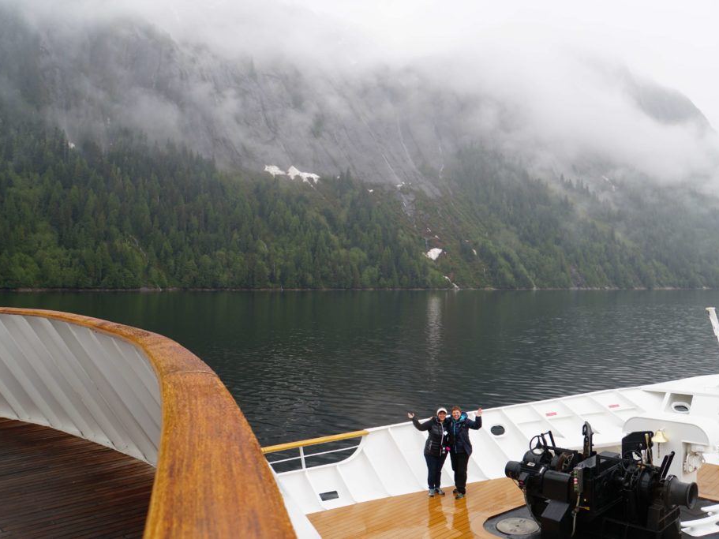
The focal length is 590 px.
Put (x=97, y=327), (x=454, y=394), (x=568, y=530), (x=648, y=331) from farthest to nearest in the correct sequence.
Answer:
1. (x=648, y=331)
2. (x=454, y=394)
3. (x=568, y=530)
4. (x=97, y=327)

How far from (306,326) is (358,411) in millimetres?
43239

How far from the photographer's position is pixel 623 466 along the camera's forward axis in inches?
353

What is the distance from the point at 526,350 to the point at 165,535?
60.0 meters

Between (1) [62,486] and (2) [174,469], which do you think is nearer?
(2) [174,469]

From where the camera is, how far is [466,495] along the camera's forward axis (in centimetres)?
1173

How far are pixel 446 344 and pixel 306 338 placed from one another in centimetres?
1519

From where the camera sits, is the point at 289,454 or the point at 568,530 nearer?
the point at 568,530

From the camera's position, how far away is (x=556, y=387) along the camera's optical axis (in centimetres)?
4146

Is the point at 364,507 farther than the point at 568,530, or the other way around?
the point at 364,507

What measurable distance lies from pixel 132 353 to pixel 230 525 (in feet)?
15.4

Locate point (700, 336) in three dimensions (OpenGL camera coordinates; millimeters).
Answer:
(42719, -8439, -72895)

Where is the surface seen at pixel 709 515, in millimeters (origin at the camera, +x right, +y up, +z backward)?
(6304, -4434, -10460)

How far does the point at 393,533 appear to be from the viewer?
9.90 metres

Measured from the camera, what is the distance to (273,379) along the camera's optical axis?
4214 centimetres

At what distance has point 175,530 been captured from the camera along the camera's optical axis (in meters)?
1.57

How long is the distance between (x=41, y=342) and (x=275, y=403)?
1119 inches

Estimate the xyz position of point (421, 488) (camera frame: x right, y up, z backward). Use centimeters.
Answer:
(127, -450, -1210)

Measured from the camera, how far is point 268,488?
184 centimetres

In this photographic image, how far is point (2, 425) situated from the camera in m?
9.10

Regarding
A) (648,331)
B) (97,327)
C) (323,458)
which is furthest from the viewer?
(648,331)

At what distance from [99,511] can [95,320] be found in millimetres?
2061

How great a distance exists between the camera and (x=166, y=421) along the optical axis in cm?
252
